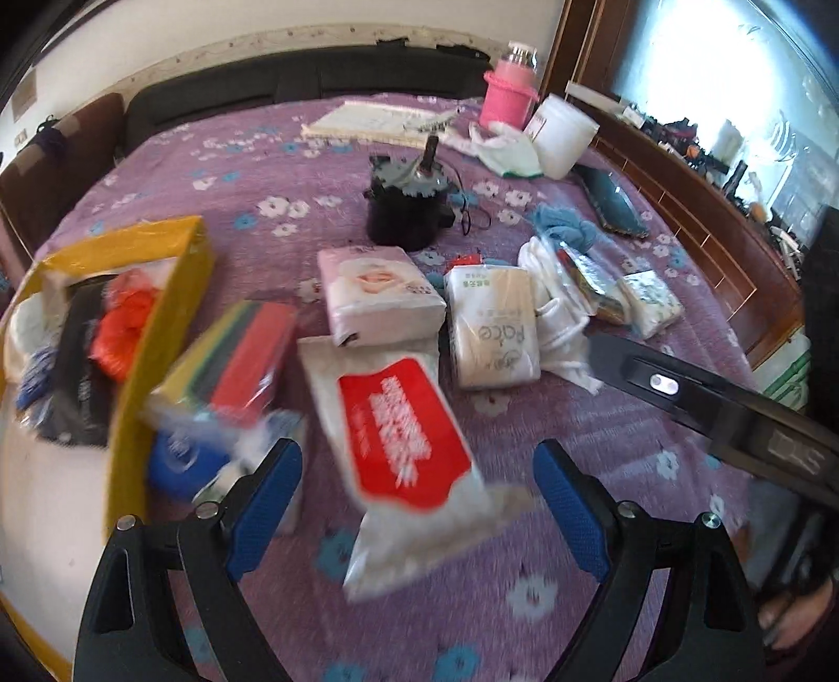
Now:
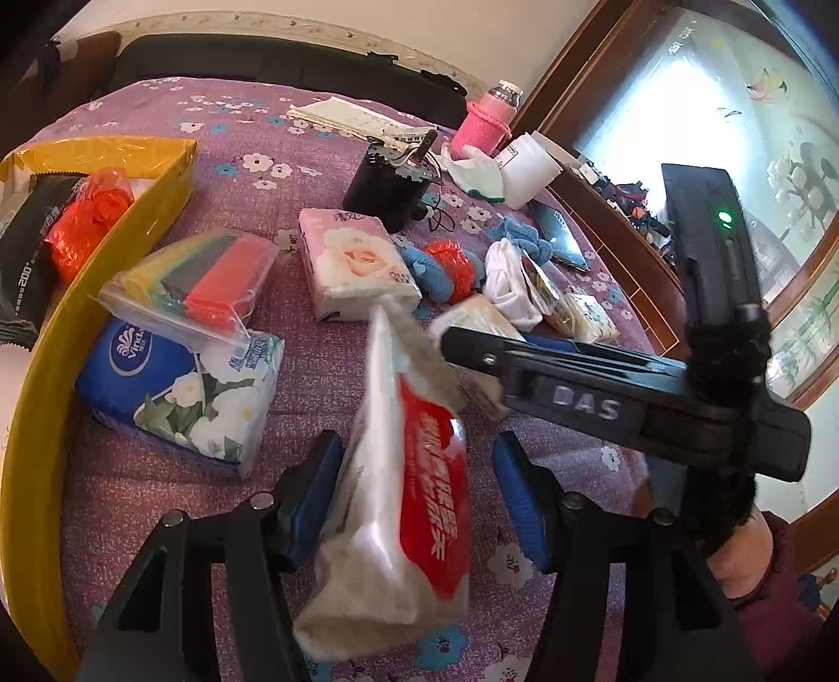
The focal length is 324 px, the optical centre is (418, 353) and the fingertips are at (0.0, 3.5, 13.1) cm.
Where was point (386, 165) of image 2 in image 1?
[390, 190]
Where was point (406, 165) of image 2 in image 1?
[415, 179]
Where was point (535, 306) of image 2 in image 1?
[578, 308]
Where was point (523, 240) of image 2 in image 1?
[562, 227]
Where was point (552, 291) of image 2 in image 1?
[597, 284]
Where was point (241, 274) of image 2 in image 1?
[258, 362]
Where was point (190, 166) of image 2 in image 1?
[203, 240]
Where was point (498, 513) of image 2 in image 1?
[524, 547]
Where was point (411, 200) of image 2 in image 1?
[430, 213]
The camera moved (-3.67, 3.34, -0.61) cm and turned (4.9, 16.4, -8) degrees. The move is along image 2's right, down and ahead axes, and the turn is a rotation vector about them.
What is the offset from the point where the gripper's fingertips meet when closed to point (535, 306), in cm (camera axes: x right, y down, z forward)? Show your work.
Match in image 1: (578, 308)
Lens distortion: too large to triangulate
Depth by eye ≈ 20.3 cm
Right of the camera ≈ 7.7 cm
Down from the camera ≈ -3.1 cm
From the fingertips = (right, down, depth) − fingertips = (7.7, -3.1, 20.3) − (0.0, 3.5, 13.1) = (7.7, -6.6, 7.2) cm
Between the fingers? no
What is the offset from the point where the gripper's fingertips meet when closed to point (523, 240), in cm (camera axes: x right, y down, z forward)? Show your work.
Match in image 1: (562, 227)
Lens distortion: too large to triangulate
Depth by eye ≈ 26.5 cm
Right of the camera ≈ 9.4 cm
Down from the camera ≈ -10.1 cm
From the fingertips = (right, down, depth) − fingertips = (9.4, -10.1, 26.5) − (0.0, 3.5, 13.1) = (9.4, -13.6, 13.4) cm
Between the fingers? no
